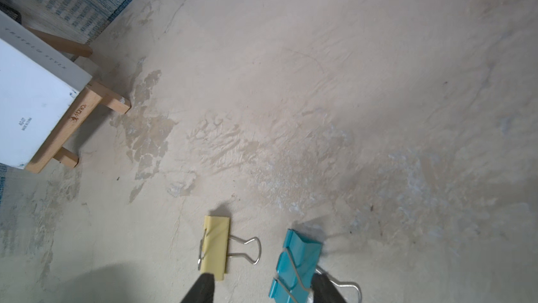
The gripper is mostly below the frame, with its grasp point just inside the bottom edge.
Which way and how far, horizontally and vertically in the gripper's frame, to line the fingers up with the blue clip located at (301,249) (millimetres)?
right by 26 mm, down by 29 mm
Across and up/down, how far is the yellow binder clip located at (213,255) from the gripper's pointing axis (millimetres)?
left by 44 mm, down by 61 mm
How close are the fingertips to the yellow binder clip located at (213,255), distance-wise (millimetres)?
104 mm
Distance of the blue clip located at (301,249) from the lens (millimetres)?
152 mm
